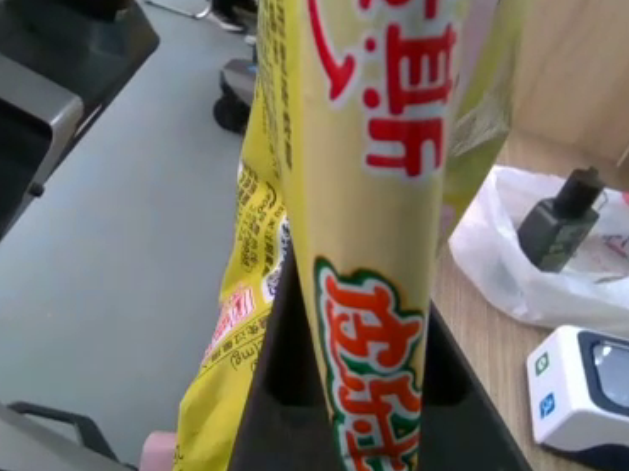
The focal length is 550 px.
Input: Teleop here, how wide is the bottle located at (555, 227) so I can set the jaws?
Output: 4.9 cm
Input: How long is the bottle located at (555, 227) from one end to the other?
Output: 9.6 cm
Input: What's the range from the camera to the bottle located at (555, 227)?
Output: 50.9 cm
